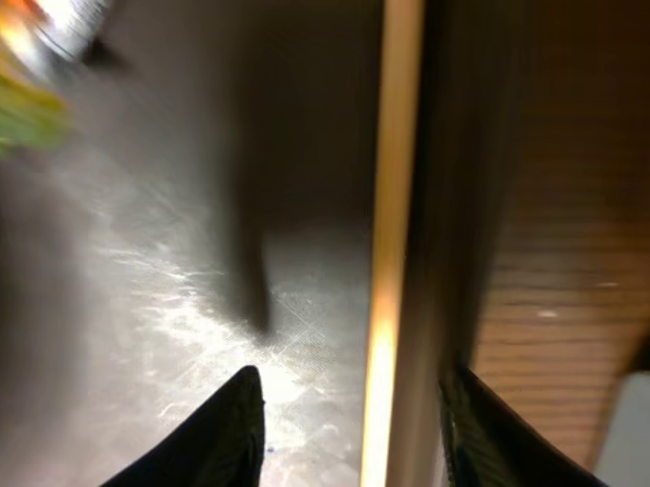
Q1. What distance separates the spot at column 540, row 229 from the spot at column 540, row 418? (in cm)
A1. 6

Q2. Tell me the distance from the viewpoint to the spot at column 57, row 237. (in cm)
A2. 9

Q3. Compared with the point seen at column 389, row 203, is the spot at column 268, row 397 closer to the camera? (Y/N)
A3. N

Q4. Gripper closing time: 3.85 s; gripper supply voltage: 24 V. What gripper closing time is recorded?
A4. 3.85 s

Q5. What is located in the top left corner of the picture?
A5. It is a blurry, unidentified item with orange, yellow-green and silvery white colouring.

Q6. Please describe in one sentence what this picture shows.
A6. The picture is a blurry close-up of a scuffed grey surface with a light tan edge strip, beside a brown wood-like surface, with two black gripper fingers at the bottom.

Q7. How far does the spot at column 564, row 230 sit from the point seen at column 389, row 203? (in cm)
A7. 4

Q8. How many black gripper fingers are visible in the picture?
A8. Two gripper fingers

